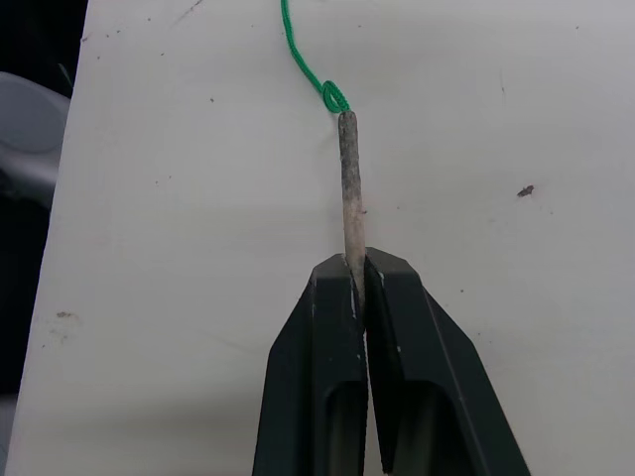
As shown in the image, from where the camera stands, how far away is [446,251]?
0.12 meters

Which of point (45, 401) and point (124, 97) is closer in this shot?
point (45, 401)

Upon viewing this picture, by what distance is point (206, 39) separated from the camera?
0.15 meters

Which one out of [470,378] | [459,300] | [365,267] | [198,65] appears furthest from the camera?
[198,65]

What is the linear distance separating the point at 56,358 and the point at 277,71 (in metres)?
0.12

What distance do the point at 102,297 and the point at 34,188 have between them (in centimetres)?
25.3

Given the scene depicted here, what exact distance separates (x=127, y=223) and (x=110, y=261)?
0.042 ft

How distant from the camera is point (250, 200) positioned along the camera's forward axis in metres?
0.13

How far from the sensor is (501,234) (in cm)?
12.4

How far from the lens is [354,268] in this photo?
92mm

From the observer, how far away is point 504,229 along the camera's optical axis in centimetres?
12.5

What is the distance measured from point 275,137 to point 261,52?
0.04 m

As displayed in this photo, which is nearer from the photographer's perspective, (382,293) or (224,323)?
(382,293)

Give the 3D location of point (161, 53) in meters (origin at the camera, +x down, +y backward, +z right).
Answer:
(-0.071, -0.150, -0.061)

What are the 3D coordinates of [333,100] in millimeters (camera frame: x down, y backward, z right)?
(-48, -141, 6)

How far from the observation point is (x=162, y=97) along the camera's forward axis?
142 millimetres

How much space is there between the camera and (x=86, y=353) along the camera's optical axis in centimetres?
10.8

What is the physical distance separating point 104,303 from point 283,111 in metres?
0.09

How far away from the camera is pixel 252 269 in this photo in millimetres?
117

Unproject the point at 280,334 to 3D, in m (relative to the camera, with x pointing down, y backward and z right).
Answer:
(0.018, -0.070, -0.007)

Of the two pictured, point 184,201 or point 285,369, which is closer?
point 285,369

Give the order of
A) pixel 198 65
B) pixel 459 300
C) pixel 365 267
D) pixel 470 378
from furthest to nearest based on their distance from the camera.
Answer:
pixel 198 65
pixel 459 300
pixel 365 267
pixel 470 378

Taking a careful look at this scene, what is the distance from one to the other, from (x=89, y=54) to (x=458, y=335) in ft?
0.54
